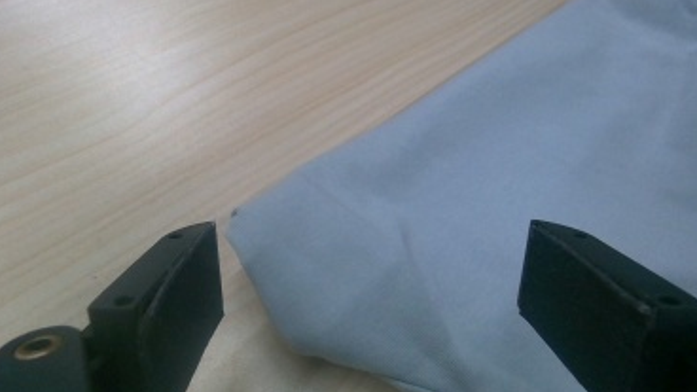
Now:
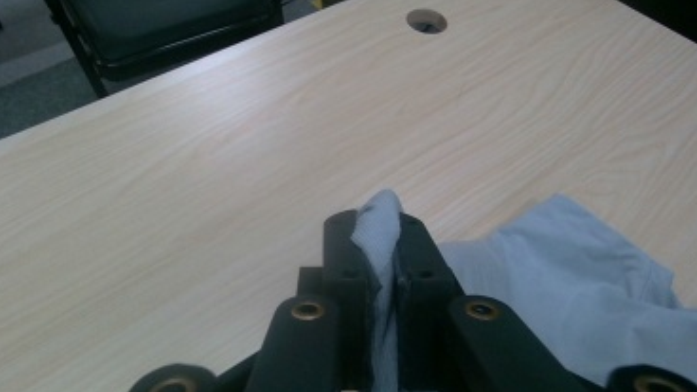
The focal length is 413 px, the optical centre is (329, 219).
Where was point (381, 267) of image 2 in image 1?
moved
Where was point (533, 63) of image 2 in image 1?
out of view
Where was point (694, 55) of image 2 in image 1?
out of view
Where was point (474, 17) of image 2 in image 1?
out of view
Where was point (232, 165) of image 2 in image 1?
out of view
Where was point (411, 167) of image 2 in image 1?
[312, 32]
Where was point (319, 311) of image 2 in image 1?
on the gripper
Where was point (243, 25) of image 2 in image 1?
out of view
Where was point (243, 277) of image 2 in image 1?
out of view
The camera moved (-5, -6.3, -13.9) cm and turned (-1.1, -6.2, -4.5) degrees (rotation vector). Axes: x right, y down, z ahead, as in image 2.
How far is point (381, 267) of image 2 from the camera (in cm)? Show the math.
Match in image 1: it moved, so can't triangulate
Estimated depth ≈ 9.0 cm
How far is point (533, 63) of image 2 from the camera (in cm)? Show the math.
Match in image 1: out of view, so can't triangulate
Estimated depth ≈ 45.7 cm
